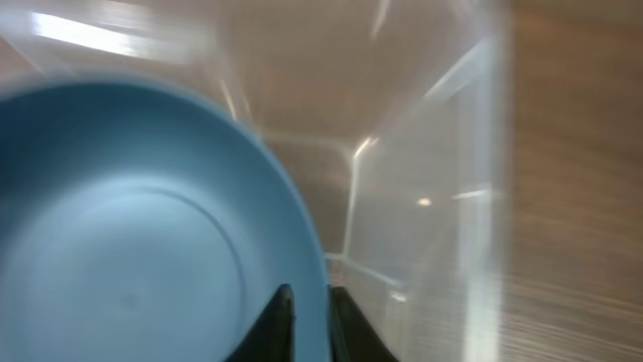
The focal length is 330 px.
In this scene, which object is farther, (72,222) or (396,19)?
(396,19)

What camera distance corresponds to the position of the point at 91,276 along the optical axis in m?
0.163

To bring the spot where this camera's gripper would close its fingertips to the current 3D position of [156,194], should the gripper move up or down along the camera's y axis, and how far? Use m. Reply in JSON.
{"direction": "up", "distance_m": 0.027}

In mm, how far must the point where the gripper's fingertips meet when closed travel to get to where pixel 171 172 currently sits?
110

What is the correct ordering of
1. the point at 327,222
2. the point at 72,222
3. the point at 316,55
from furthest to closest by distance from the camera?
the point at 316,55, the point at 327,222, the point at 72,222

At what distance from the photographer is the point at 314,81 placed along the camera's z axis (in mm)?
232

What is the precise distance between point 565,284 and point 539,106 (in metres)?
0.126

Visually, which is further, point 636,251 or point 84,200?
point 636,251

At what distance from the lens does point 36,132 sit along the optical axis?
5.76 inches

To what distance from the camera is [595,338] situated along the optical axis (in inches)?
8.04

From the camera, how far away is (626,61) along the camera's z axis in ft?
0.834

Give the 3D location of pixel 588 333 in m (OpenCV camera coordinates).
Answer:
(0.171, 0.097, 0.205)

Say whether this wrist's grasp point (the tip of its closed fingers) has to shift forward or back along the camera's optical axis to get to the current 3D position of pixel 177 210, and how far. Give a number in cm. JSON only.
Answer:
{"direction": "forward", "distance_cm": 7.3}

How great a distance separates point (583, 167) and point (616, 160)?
0.027 meters

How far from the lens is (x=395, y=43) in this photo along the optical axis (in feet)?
0.800

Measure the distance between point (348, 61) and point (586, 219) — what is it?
0.199 metres

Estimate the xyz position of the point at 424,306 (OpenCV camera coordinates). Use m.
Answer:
(0.066, 0.079, 0.202)

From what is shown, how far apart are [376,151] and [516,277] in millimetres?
122

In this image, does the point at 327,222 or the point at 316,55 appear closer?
the point at 327,222

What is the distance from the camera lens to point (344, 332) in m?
0.065

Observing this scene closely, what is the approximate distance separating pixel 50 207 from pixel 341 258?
0.523ft

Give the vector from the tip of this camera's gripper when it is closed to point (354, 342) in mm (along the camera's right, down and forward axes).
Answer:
(7, -4, -34)

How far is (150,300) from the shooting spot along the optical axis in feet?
0.533

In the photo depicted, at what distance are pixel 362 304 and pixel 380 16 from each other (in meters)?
0.208

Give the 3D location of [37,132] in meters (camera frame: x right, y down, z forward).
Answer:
(-0.128, -0.022, 0.146)

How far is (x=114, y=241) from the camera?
16.4cm

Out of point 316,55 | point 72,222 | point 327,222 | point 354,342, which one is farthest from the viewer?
point 316,55
